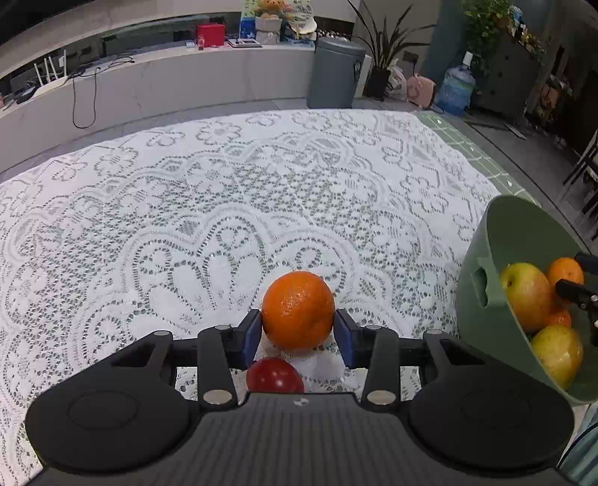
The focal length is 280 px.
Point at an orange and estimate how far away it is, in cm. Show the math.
Position in the image: (298, 306)
Edges: (298, 271), (298, 350)
Size in the image = 350 - 271 = 79 px
Physical size ≈ 4.3 cm
Distance = focal length · physical size / size in the image = 280 · 4.3 / 79 = 15.2 cm
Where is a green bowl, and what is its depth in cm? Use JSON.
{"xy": [515, 230], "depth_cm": 21.6}
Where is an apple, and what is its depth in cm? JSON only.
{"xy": [528, 291], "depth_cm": 16.7}
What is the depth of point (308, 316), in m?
0.138
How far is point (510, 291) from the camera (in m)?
0.177
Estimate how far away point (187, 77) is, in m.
1.063
